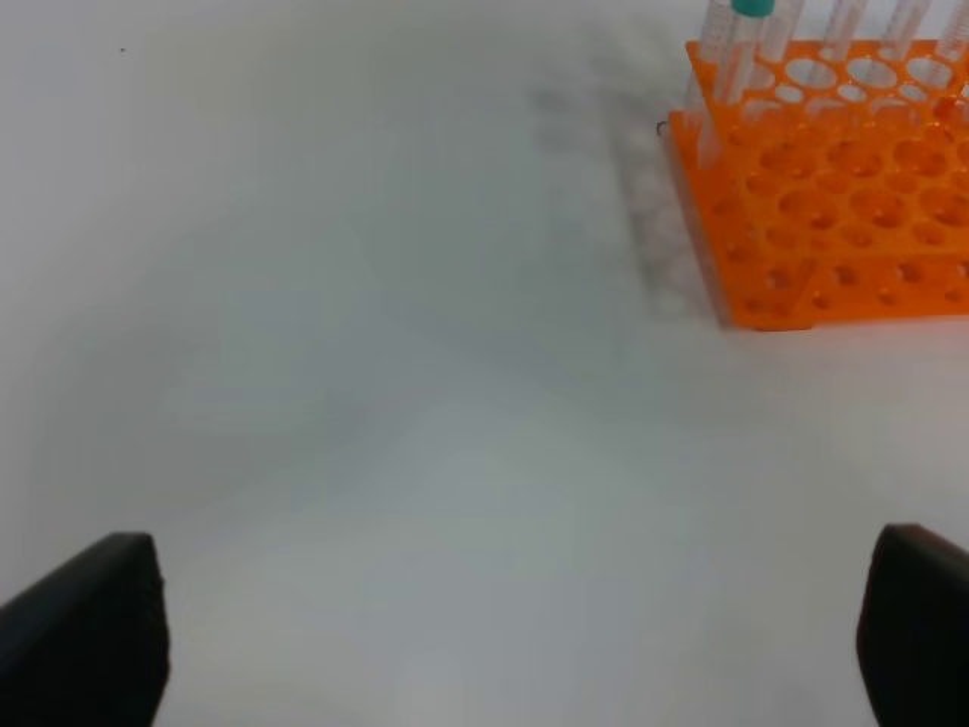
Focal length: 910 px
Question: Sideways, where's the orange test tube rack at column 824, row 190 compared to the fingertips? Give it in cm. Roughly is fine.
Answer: right by 18

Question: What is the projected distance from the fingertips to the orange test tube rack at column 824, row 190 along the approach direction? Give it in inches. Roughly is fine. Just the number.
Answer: 15

